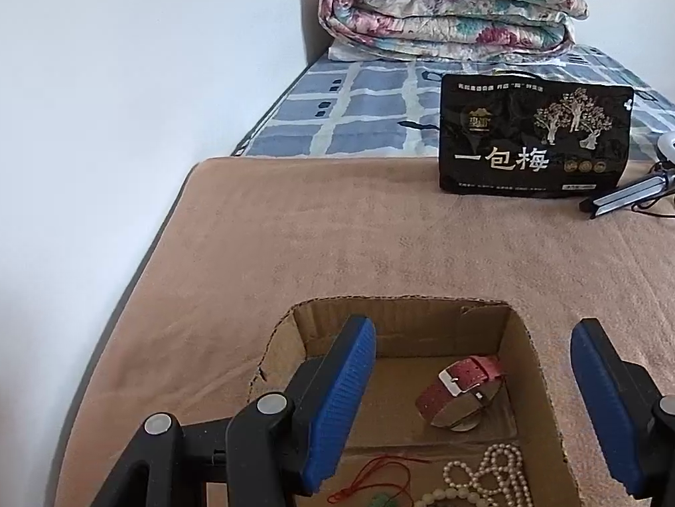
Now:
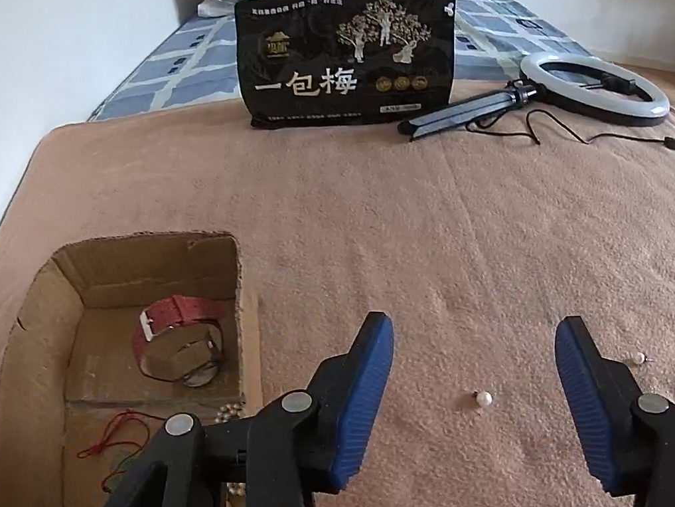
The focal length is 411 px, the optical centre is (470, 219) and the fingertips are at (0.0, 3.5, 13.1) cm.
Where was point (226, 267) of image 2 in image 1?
[488, 330]
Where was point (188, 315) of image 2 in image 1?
[492, 373]
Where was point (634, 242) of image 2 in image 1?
out of view
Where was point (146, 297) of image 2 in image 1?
[393, 350]
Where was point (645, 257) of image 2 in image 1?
out of view
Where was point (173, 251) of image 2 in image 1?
[441, 314]
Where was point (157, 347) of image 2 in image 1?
[457, 401]
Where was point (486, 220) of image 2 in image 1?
[665, 293]
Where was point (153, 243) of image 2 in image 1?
[422, 306]
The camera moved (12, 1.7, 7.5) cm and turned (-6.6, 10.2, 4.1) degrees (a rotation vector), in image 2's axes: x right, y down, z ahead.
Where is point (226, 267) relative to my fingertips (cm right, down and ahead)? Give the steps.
In image 1: (488, 330)
Lens distortion: too large to triangulate
Estimated depth ≈ 22.4 cm
Right of the camera ≈ -15.3 cm
Down from the camera ≈ 3.0 cm
From the fingertips = (right, down, depth) - fingertips = (-15.3, 3.0, 22.4) - (0.0, 3.5, 13.1) = (-15.3, -0.5, 9.3) cm
Would the fingertips close on that exact spot? no
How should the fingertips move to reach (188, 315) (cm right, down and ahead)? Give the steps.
In image 1: (492, 373)
Lens distortion: too large to triangulate
Estimated depth ≈ 17.1 cm
Right of the camera ≈ -14.5 cm
Down from the camera ≈ 4.9 cm
From the fingertips = (right, down, depth) - fingertips = (-14.5, 4.9, 17.1) - (0.0, 3.5, 13.1) = (-14.5, 1.4, 4.0) cm
Would the fingertips close on that exact spot? no
